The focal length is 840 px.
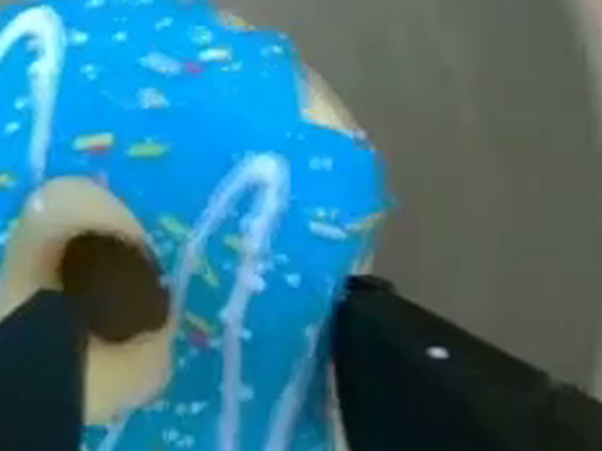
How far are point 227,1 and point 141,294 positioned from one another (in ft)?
0.163

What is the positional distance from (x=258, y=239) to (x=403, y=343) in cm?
2.5

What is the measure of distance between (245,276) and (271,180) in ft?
0.040

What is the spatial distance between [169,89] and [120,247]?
0.022 m

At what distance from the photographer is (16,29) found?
0.104m

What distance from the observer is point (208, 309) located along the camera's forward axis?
105 mm

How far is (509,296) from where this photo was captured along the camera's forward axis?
0.431 feet

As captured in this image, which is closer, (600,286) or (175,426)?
(175,426)

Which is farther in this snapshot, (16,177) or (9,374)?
(16,177)

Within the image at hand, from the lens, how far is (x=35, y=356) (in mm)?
77

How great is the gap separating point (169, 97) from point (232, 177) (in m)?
0.013

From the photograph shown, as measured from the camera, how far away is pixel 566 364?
0.135 meters

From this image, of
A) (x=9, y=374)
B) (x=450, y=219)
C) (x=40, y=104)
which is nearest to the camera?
(x=9, y=374)

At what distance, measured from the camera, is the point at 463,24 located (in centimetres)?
12.9

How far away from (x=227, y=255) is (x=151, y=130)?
1.8 centimetres

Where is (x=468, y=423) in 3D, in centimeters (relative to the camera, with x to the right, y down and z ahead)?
(1.3, 1.6, 7.4)

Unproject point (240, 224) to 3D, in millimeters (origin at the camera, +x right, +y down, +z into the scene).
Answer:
(-8, 0, 103)

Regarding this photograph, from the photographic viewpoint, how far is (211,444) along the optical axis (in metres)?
0.108

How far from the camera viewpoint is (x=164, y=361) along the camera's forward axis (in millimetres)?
106

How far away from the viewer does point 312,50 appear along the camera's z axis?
0.134 m

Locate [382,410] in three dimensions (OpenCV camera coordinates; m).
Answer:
(0.008, 0.019, 0.090)

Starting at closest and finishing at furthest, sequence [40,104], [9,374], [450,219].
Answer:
[9,374] < [40,104] < [450,219]

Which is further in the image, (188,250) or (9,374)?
(188,250)
